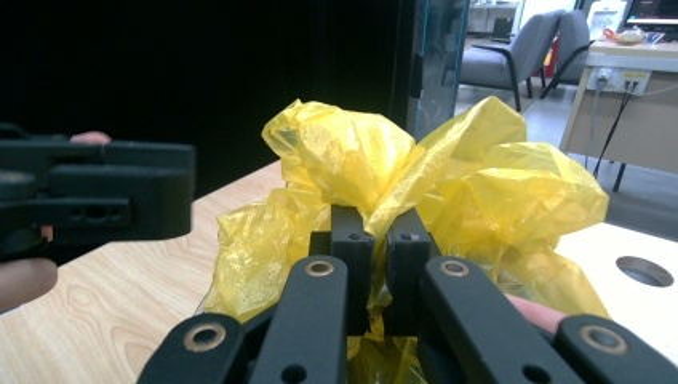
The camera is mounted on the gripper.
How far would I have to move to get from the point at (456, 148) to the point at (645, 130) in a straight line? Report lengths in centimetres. 161.0 cm
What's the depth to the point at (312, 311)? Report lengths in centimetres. 5.9 cm
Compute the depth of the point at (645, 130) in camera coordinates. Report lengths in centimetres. 127.5 cm
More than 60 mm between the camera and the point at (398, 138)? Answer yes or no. Yes
